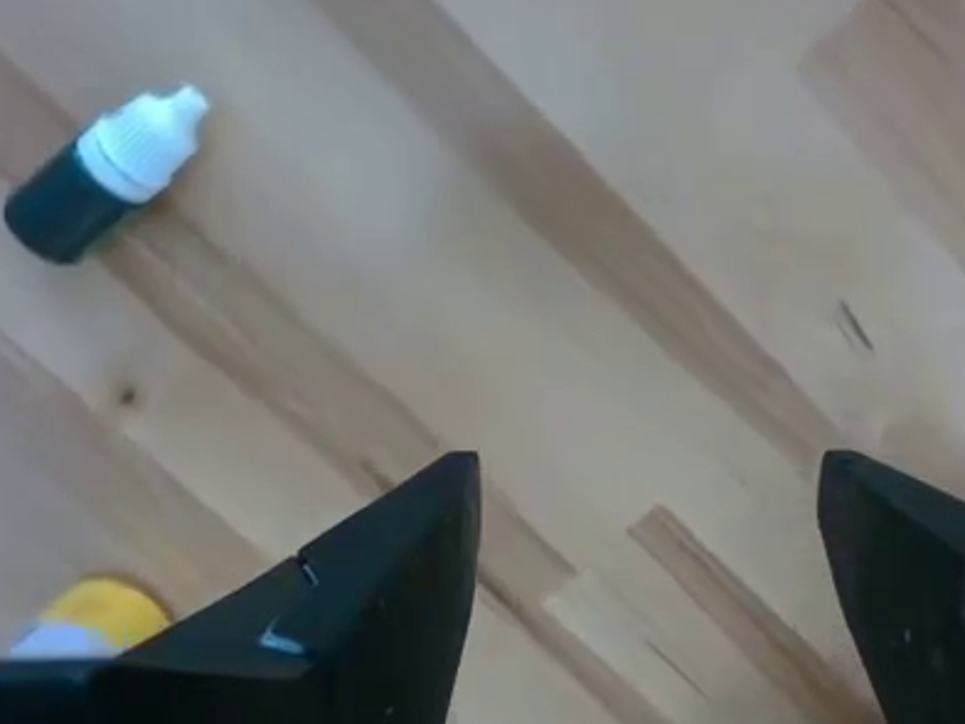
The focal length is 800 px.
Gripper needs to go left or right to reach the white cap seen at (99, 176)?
left
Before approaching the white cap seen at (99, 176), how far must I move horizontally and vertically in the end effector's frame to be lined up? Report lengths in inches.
4.4 to the left / 1.4 up
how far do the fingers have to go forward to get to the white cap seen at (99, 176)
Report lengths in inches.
2.7
